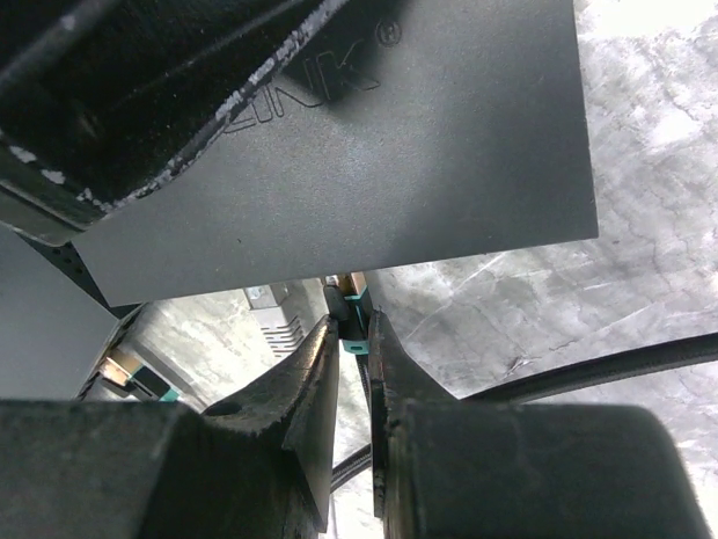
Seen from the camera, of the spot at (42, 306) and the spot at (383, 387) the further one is the spot at (42, 306).
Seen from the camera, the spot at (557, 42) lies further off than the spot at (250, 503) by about 45 millimetres.
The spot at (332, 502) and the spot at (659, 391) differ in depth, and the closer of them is the spot at (332, 502).
